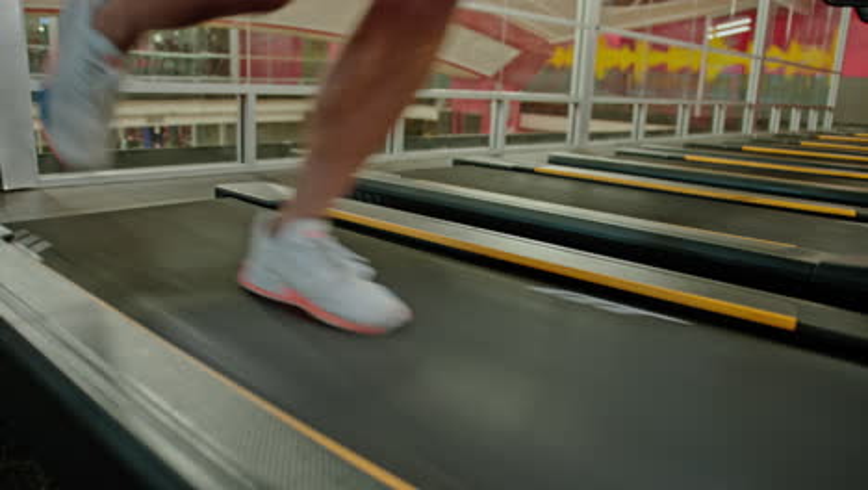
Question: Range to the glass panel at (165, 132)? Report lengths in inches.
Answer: Its depth is about 151.0 inches.

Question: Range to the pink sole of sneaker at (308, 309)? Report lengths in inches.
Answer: Its depth is about 61.2 inches.

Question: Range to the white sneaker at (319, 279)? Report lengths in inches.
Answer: Its depth is about 59.6 inches.

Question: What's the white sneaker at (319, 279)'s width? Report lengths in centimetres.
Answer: Something like 11.2 centimetres.

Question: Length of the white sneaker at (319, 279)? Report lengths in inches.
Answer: I'd put the white sneaker at (319, 279) at 10.5 inches.

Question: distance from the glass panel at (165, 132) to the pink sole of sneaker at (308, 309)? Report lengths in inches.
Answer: Best guess: 97.7 inches.

